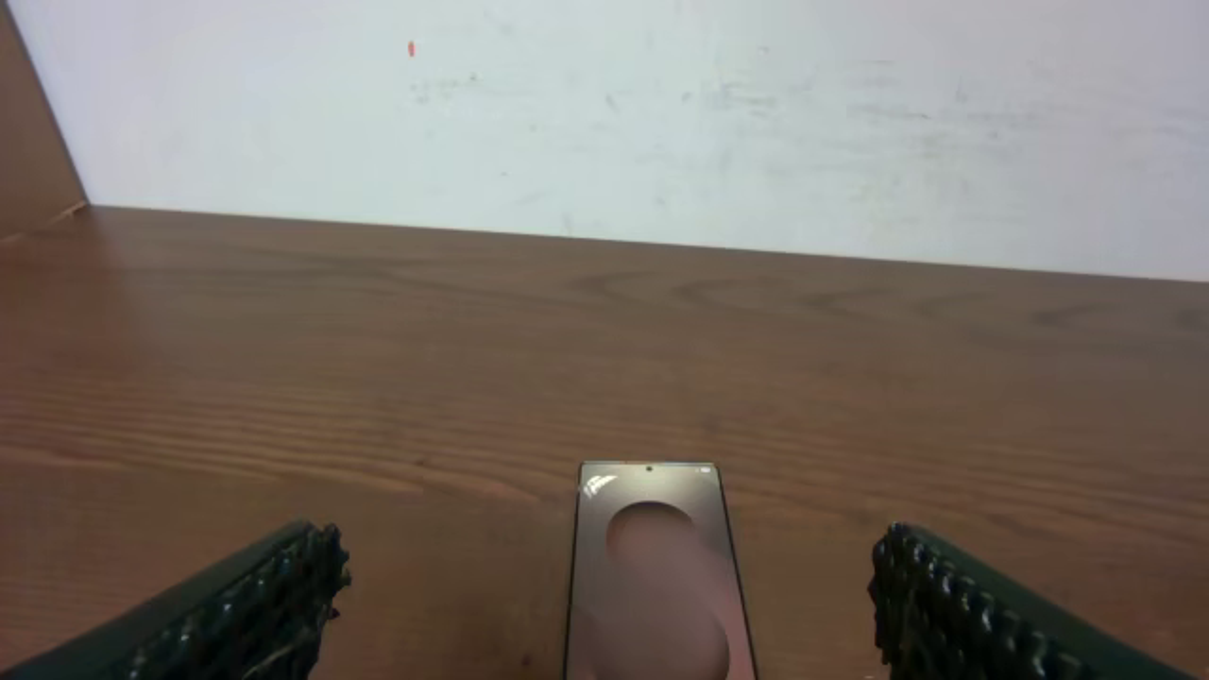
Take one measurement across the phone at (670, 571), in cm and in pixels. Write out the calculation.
Actual span ≈ 7.7 cm
Edge pixels: (573, 571), (737, 571)
Apparent span = 737 - 573 = 164 px
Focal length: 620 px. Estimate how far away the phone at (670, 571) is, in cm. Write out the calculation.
Distance = focal length · actual span / apparent span = 620 · 7.7 / 164 = 29.1 cm
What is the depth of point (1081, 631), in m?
0.063
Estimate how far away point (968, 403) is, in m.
0.403
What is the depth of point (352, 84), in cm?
55.4
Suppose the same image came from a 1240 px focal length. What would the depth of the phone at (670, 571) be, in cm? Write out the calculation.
Distance = focal length · actual span / apparent span = 1240 · 7.7 / 164 = 58.2 cm
